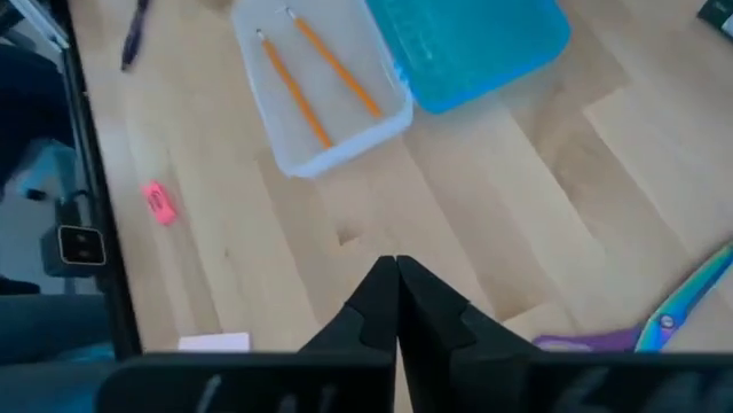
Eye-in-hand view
What's farther from the viewpoint: the point at (142, 216) or the purple-handled scissors at (670, 319)?
the point at (142, 216)

What's farther from the viewpoint: the point at (472, 99) or the point at (23, 256)?
the point at (23, 256)

What's farther from the viewpoint: the point at (273, 318) or the point at (78, 61)?
the point at (78, 61)

What's farther from the viewpoint: the point at (85, 319) or the point at (627, 62)?
the point at (85, 319)

Estimate how far the point at (23, 256) lies from the purple-handled scissors at (670, 319) in the physical scene. Round it.
~203 centimeters

